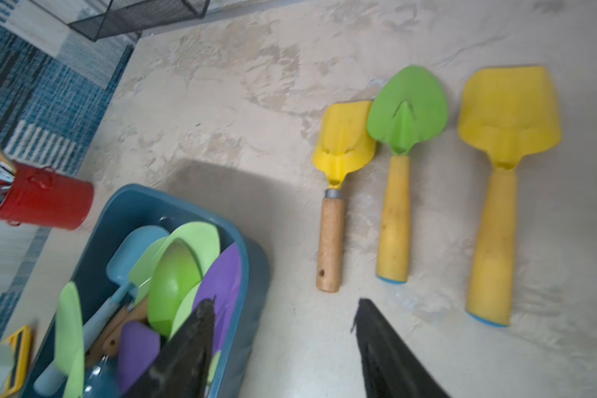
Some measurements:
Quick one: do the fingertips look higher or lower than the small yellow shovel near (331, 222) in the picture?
Lower.
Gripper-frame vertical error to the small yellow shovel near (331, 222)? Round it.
6 cm down.
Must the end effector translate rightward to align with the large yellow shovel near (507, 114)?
Yes.
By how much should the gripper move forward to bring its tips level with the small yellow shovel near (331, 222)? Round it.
13 cm.
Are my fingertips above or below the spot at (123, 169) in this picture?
Below.
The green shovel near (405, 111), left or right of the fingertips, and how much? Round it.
11 cm to the right.
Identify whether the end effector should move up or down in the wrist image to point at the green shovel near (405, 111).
Up.
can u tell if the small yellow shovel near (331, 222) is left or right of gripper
Right.
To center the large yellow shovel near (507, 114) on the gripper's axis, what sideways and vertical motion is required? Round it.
18 cm to the right, 3 cm up.
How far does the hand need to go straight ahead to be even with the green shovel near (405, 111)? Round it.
18 cm.
